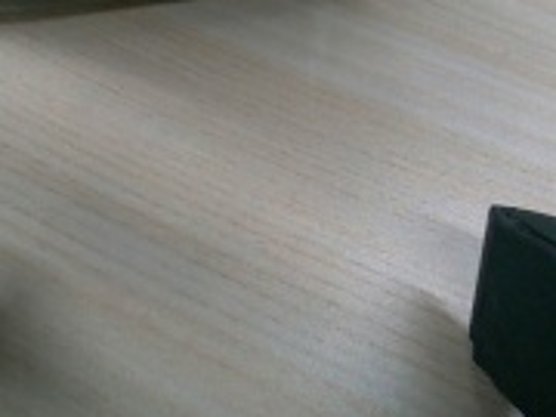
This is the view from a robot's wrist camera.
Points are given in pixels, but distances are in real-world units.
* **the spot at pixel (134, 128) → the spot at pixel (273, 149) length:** 1 in.
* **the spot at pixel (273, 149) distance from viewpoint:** 5 in.
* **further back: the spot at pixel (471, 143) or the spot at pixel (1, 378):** The spot at pixel (471, 143).
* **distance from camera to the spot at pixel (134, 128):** 5 in.
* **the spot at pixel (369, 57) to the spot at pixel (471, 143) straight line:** 1 in.
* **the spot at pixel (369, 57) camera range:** 5 in.
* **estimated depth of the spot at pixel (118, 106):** 5 in.
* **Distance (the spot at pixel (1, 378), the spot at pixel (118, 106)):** 2 in.
